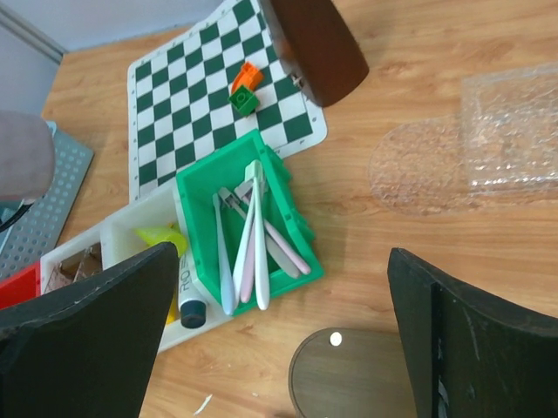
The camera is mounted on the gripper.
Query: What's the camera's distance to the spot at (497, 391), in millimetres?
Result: I'd say 66 millimetres.
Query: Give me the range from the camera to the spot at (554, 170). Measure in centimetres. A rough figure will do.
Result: 30 centimetres or so.
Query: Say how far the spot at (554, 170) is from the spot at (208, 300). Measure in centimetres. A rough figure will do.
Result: Approximately 36 centimetres.
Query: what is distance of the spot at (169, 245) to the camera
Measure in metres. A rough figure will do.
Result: Roughly 0.14 metres from the viewpoint.
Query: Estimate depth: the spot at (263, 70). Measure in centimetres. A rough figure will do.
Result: Approximately 57 centimetres.
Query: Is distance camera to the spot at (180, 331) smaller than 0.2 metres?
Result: no
